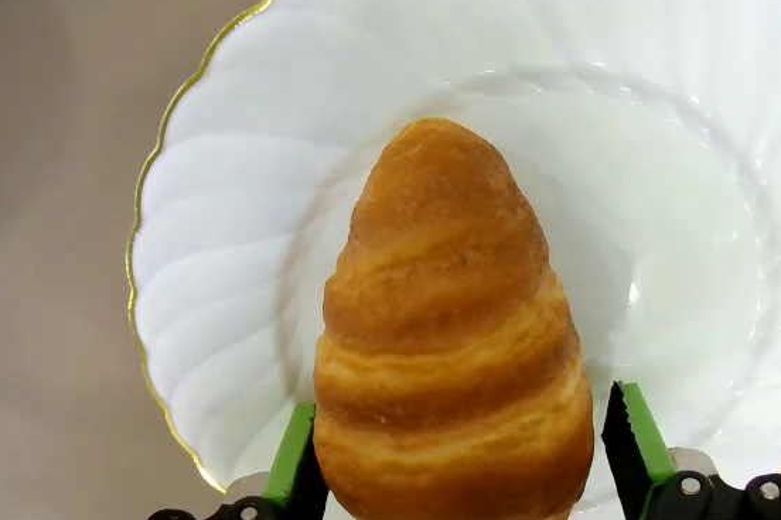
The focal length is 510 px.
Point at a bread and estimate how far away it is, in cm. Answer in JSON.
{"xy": [447, 377], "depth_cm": 10.0}
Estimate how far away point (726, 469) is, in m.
0.158
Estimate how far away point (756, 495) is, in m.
0.083
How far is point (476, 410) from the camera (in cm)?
10.0
